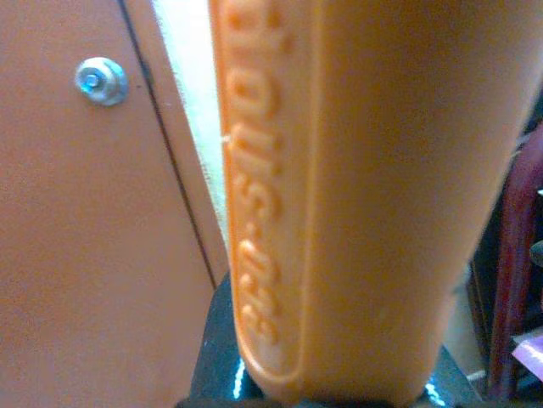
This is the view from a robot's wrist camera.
How much is the distance from the point at column 53, row 44 to the point at column 332, row 265, in centimeters? A rough figure will do.

48 cm

Let me know the depth of the point at column 342, row 266. Give it in centimeters. A rough figure will do.

5 cm

Given 20 cm, is the point at column 135, row 143 nearer the camera than that? Write 1 for yes and 0 for no.

0

distance from camera to the point at column 36, row 138, in centimeters? A rough figure will do.

43 cm

